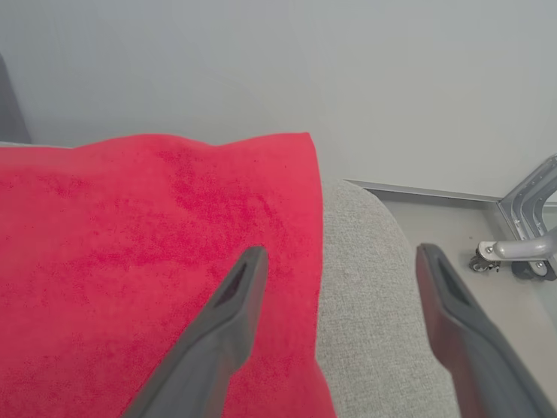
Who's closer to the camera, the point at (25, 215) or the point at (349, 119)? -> point at (25, 215)
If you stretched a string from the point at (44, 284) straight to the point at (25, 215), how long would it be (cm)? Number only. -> 3.1
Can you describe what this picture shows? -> A two-fingered gripper is held above a red cloth lying on a speckled grey surface with a rounded edge, with a pale wall behind and metal parts at the right.
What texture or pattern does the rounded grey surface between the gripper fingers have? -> Fine speckles
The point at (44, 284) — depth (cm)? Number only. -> 14.8
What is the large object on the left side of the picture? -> A red cloth
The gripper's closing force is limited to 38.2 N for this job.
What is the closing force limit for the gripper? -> 38.2 N
